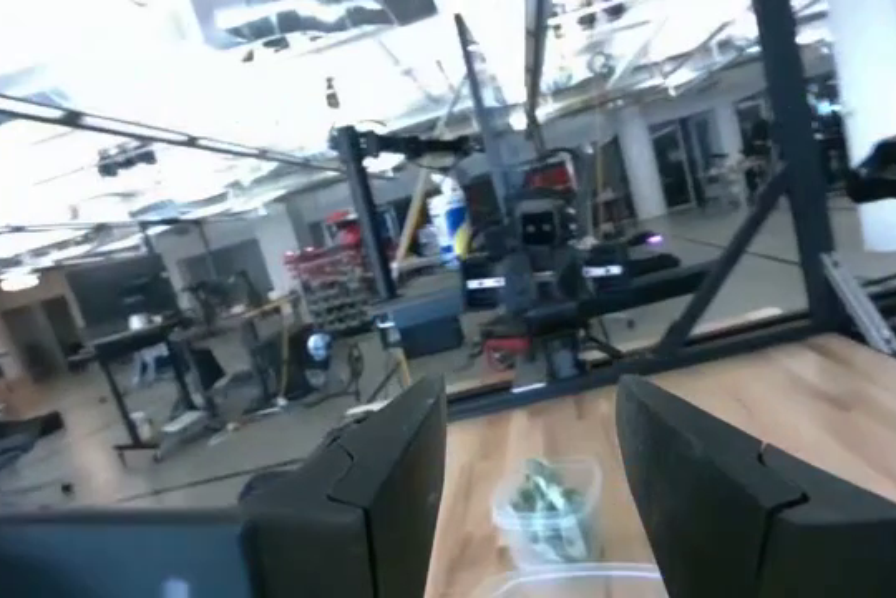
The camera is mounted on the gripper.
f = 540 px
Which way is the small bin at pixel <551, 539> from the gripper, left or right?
right
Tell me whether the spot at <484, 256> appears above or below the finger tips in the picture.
above
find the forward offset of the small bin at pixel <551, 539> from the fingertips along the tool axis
~18.4cm
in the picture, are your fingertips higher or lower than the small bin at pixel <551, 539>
higher
